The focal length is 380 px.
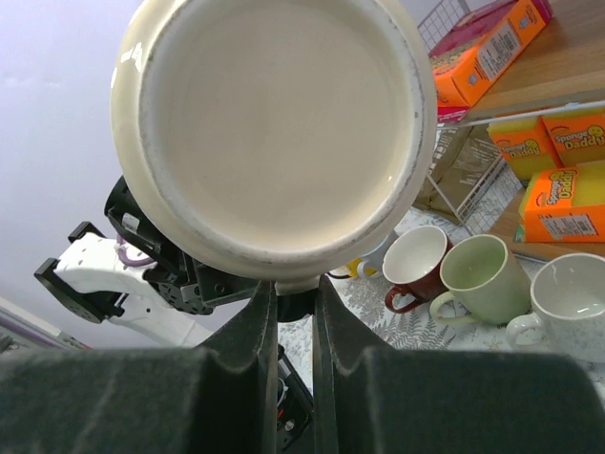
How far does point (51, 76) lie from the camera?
0.727m

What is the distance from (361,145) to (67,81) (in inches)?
33.16

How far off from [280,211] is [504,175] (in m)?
0.672

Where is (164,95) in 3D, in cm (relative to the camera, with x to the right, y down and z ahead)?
(-3.2, -3.1, 8.8)

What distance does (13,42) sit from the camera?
697 mm

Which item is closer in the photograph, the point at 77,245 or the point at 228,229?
the point at 228,229

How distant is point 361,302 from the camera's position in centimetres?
70.8

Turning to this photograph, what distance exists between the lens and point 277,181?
9.7 cm

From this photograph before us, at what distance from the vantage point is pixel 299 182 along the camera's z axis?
9.7 cm

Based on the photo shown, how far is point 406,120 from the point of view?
0.094 m

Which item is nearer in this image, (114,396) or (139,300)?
(114,396)

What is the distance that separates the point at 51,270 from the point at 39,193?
40.2 centimetres

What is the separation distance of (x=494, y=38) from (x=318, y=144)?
0.370 m

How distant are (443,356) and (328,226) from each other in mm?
66

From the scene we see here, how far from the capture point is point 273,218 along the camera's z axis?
99mm

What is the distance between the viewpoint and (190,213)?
0.093 metres

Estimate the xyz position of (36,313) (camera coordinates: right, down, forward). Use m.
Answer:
(-0.581, 0.190, 0.808)

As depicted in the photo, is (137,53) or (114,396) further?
(137,53)

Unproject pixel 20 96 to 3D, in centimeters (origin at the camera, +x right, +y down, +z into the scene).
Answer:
(-54.4, -25.2, 71.8)

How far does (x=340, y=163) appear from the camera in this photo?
0.316 ft

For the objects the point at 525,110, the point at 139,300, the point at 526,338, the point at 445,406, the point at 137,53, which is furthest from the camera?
the point at 139,300

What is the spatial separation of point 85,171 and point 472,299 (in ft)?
2.518

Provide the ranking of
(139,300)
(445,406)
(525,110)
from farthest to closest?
(139,300) → (525,110) → (445,406)
